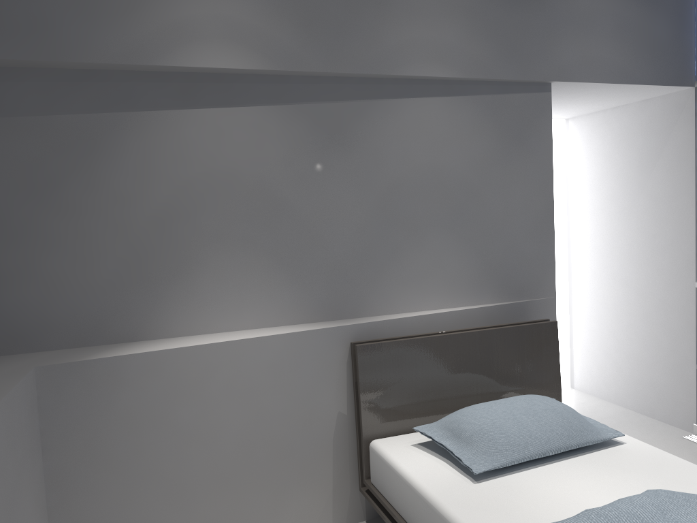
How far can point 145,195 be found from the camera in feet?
8.11

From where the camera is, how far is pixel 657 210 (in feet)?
12.1

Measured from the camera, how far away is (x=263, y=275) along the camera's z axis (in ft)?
8.69

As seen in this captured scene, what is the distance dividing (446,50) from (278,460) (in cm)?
199

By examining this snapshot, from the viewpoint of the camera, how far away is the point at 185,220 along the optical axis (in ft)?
8.30

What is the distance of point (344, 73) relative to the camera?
2.66m

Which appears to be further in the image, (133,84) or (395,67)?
(395,67)

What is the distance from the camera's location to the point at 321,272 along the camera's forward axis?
273cm

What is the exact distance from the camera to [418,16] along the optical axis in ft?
9.05

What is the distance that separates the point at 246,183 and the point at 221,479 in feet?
4.02

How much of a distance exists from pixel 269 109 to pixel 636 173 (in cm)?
248

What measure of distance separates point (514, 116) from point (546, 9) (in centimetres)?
55

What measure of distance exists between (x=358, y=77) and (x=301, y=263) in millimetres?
878

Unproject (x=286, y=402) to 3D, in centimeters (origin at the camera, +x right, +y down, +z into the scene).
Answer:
(-26, 59, 254)

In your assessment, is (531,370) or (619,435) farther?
(531,370)

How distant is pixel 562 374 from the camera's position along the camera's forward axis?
16.1 feet

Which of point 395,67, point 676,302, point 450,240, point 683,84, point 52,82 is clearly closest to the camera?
point 52,82

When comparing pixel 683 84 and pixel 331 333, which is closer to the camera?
pixel 331 333

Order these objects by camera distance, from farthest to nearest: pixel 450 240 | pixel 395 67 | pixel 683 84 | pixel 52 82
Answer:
pixel 683 84
pixel 450 240
pixel 395 67
pixel 52 82

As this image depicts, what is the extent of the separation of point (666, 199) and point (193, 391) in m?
2.94

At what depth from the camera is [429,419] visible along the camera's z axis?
2687 millimetres

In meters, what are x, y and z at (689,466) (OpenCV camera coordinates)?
(1.22, 0.73, 2.15)

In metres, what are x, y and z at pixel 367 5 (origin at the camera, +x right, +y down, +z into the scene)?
(0.09, -1.13, 2.67)
